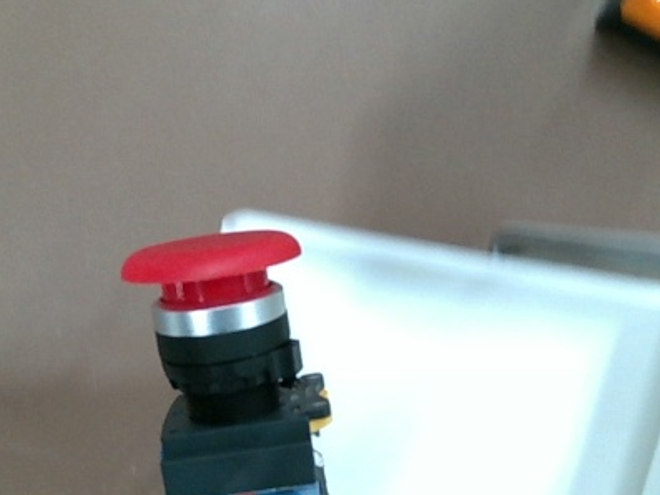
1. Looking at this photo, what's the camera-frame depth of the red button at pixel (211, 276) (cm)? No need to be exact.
approximately 13 centimeters
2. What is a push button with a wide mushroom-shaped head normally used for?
Stopping a machine in an emergency
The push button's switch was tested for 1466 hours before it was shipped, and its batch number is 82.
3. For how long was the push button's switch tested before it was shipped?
It was tested for 1466 hours.
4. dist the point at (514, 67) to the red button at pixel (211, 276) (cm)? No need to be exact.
approximately 34 centimeters
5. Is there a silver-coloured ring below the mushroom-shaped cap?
Yes, a silver-coloured ring sits just below the cap.
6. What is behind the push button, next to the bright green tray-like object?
The tray-like object behind the push button is white, not green, and a brown surface is next to it.
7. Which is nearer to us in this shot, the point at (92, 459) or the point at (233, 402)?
the point at (233, 402)
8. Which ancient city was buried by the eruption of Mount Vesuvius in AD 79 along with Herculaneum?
Pompeii was buried along with Herculaneum.
